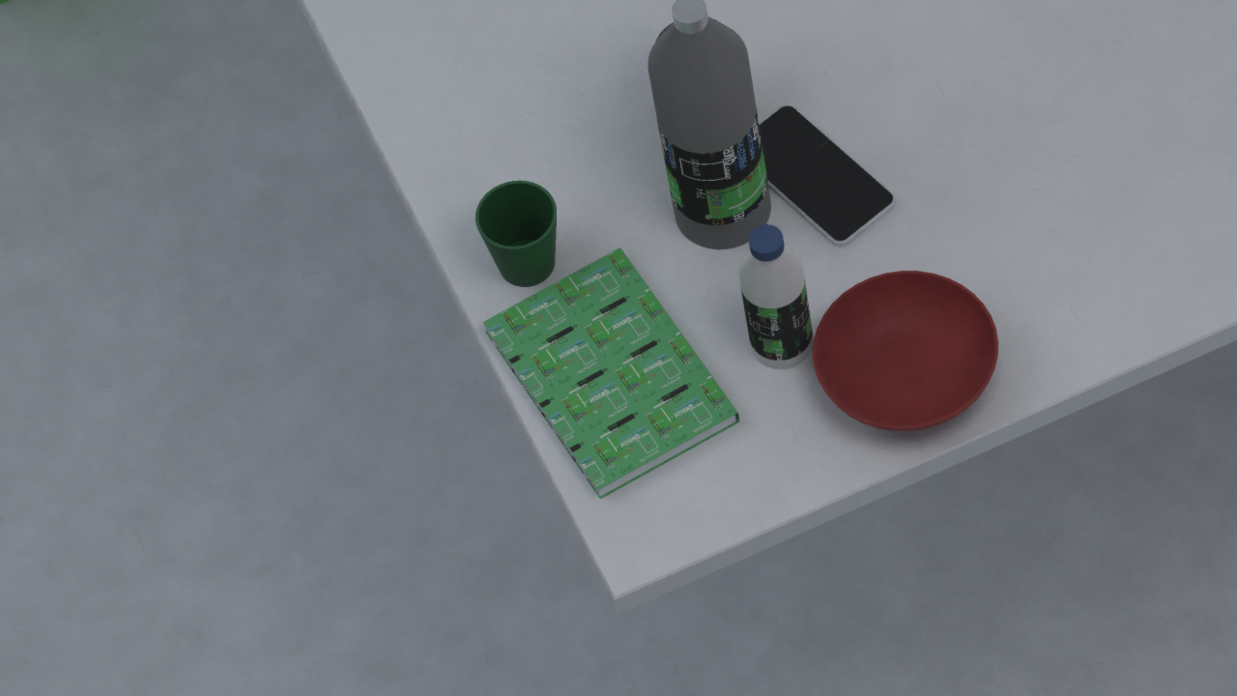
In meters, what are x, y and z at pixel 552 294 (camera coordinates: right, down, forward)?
(-0.059, -0.048, 5.006)

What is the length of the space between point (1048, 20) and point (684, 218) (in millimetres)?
398

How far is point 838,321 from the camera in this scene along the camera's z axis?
4947 mm

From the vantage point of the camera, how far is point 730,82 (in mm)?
4836

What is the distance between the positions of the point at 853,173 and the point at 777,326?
0.22 metres

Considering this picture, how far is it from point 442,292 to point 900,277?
93.2 centimetres

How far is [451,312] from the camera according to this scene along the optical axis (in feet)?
18.91

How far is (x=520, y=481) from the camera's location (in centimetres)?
564.6

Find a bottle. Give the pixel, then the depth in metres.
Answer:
[708, 129], 4.870 metres

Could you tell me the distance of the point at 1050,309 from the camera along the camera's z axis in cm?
496.1

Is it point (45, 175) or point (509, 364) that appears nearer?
point (509, 364)

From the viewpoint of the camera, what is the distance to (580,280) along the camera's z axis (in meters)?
5.01

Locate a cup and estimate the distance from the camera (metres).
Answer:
(519, 231), 5.047 metres

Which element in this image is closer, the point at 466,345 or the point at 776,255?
the point at 776,255

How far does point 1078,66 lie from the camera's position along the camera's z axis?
509.6 cm

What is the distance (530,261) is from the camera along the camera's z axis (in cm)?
498.8

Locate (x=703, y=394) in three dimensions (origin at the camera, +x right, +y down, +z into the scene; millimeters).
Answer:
(75, 41, 4933)

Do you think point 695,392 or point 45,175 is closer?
point 695,392

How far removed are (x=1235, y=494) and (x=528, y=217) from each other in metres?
0.90
